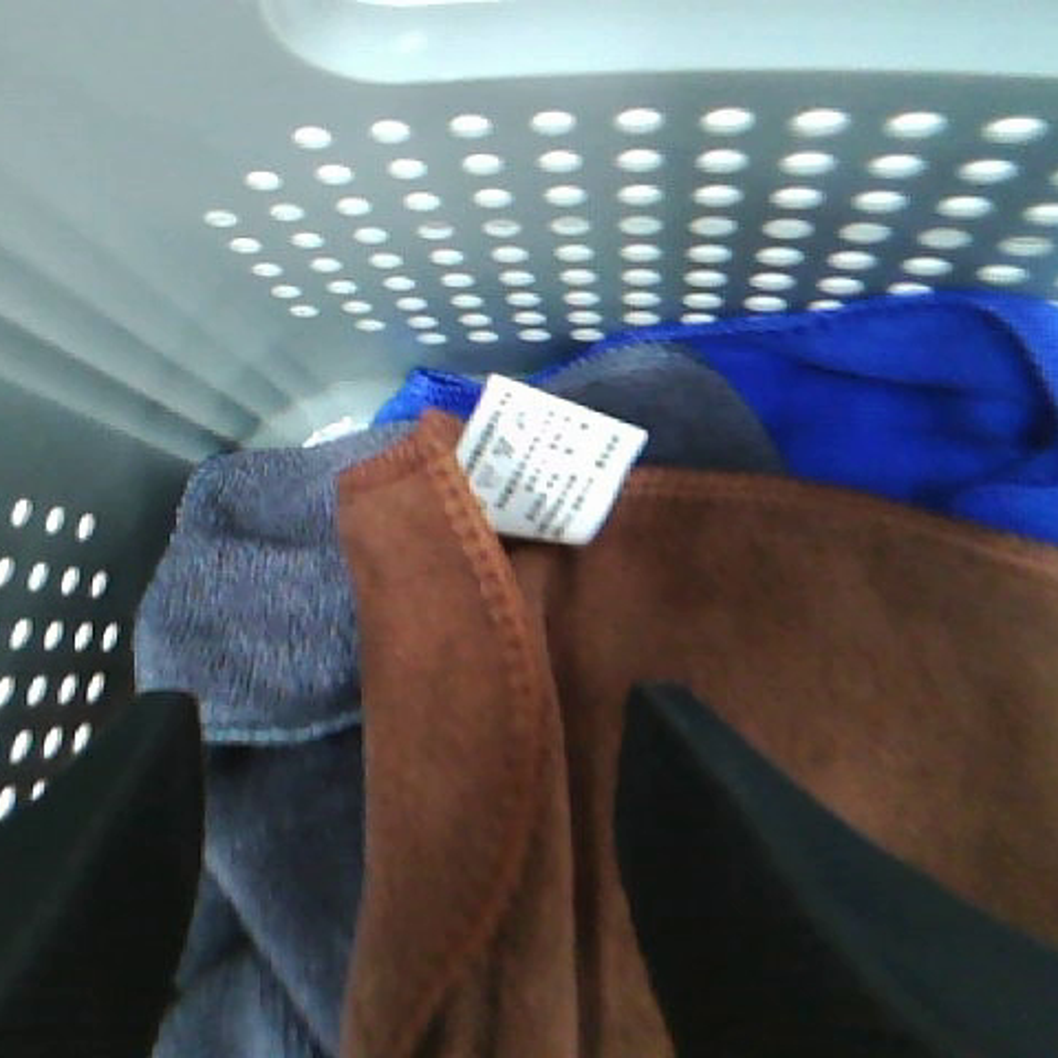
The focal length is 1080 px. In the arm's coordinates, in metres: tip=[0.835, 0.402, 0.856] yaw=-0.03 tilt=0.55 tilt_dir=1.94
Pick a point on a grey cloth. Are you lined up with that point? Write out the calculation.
Grey cloth: at (245, 620)
Spot straight below the gripper: (430, 753)
Gap right in the picture ≈ -0.042 m
Gap up in the picture ≈ 0.016 m
Picture right, in the arm's axes = (cos(yaw), sin(yaw)) = (cos(-0.03), sin(-0.03)) = (1.000, -0.030)
Picture up, in the arm's axes = (-sin(yaw), cos(yaw)) = (0.030, 1.000)
Move = gap right · picture right + gap up · picture up = -0.042 · (1.000, -0.030) + 0.016 · (0.030, 1.000) = (-0.042, 0.017) m
Goal = tip + move = (0.835, 0.402) + (-0.042, 0.017) = (0.793, 0.419) m
Length of the move = √((-0.042)² + 0.017²) = 0.045 m
Lined up (within 0.02 m)? 0.045 ≥ 0.02, so no
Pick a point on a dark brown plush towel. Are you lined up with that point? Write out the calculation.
Dark brown plush towel: at (807, 730)
Spot straight below the gripper: (430, 753)
Gap right in the picture ≈ 0.048 m
Gap up in the picture ≈ 0.002 m
Picture right, in the arm's axes = (cos(yaw), sin(yaw)) = (cos(-0.03), sin(-0.03)) = (1.000, -0.030)
Picture up, in the arm's axes = (-sin(yaw), cos(yaw)) = (0.030, 1.000)
Move = gap right · picture right + gap up · picture up = 0.048 · (1.000, -0.030) + 0.002 · (0.030, 1.000) = (0.048, 0.001) m
Goal = tip + move = (0.835, 0.402) + (0.048, 0.001) = (0.883, 0.403) m
Length of the move = √(0.048² + 0.001²) = 0.048 m
Lined up (within 0.02 m)? 0.048 ≥ 0.02, so no
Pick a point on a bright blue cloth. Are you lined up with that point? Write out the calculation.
Bright blue cloth: at (895, 406)
Spot straight below the gripper: (430, 753)
Gap right in the picture ≈ 0.068 m
Gap up in the picture ≈ 0.055 m
Picture right, in the arm's axes = (cos(yaw), sin(yaw)) = (cos(-0.03), sin(-0.03)) = (1.000, -0.030)
Picture up, in the arm's axes = (-sin(yaw), cos(yaw)) = (0.030, 1.000)
Move = gap right · picture right + gap up · picture up = 0.068 · (1.000, -0.030) + 0.055 · (0.030, 1.000) = (0.070, 0.053) m
Goal = tip + move = (0.835, 0.402) + (0.070, 0.053) = (0.905, 0.455) m
Length of the move = √(0.070² + 0.053²) = 0.088 m
Lined up (within 0.02 m)? 0.088 ≥ 0.02, so no
